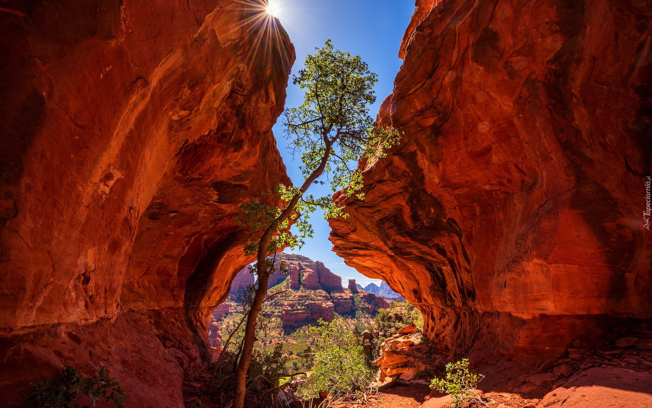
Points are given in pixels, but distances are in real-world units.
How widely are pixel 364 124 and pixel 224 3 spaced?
5168mm

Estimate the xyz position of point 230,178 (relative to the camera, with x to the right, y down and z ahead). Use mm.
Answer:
(-3255, -873, 9852)

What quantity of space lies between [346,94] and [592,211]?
23.6ft

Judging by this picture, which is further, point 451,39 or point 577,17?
point 451,39

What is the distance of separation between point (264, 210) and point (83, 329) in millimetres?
4084

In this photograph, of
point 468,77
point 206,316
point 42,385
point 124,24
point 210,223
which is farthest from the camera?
point 206,316

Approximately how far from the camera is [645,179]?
655cm

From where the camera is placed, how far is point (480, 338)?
384 inches

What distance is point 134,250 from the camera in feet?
31.3

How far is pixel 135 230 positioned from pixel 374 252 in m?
13.3

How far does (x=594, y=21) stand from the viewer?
669 cm

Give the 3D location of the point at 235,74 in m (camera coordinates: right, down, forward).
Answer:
(-2.37, -3.39, 7.57)

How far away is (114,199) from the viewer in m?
4.81

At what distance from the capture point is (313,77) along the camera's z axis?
30.2 feet

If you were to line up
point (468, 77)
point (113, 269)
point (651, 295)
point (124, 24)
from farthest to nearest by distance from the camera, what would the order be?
point (468, 77), point (651, 295), point (113, 269), point (124, 24)

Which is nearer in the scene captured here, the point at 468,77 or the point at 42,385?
the point at 42,385

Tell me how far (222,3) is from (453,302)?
14.0 metres

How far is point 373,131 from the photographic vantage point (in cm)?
1055

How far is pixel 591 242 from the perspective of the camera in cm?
679

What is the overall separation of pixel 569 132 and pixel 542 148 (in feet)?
2.13

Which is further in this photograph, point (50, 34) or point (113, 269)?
point (113, 269)

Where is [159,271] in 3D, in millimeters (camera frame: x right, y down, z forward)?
(-6021, 2444, 10438)

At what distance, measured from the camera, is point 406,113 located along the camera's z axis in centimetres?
1099
